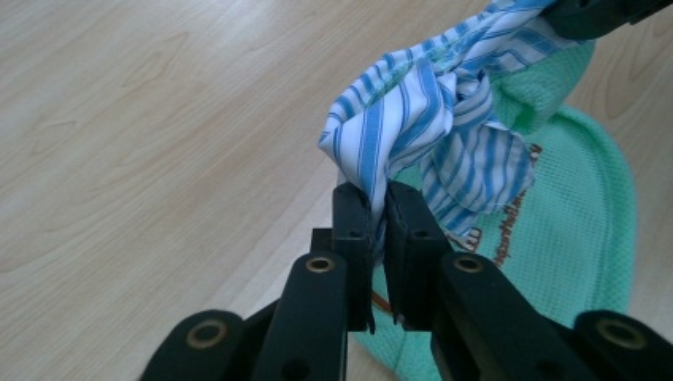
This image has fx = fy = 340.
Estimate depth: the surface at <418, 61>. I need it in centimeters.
9.5 cm or so.

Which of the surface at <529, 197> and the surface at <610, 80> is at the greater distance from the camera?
The surface at <610, 80> is the more distant one.

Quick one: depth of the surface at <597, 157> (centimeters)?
That's 20.6 cm.

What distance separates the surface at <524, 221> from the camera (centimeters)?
18.9 cm.

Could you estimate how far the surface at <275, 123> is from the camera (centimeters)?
I'd say 22.1 cm.

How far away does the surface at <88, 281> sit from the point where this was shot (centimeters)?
Close to 18.4 cm.

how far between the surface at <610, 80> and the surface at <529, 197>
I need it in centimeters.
The distance is about 11.7 cm.

